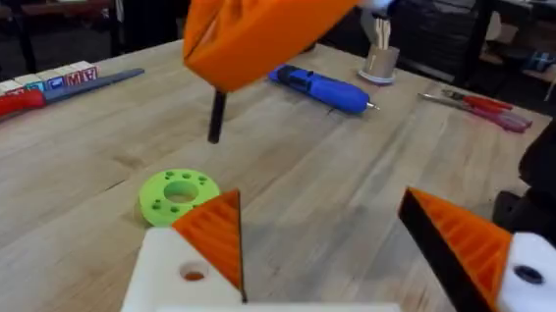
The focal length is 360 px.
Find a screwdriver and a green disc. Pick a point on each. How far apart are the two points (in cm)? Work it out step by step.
Screwdriver: pixel (328, 90), depth ≈ 63.4 cm
Green disc: pixel (178, 189), depth ≈ 41.4 cm
Gap in the image plane ≈ 28.4 cm
Depth gap = 63.4 − 41.4 = 22.0 cm
Distance = √(gap in the image plane² + depth gap²) = √(28.4² + 22.0²) = 35.9 cm
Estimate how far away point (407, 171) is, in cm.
51.5
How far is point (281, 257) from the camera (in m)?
0.362
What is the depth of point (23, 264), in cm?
32.3
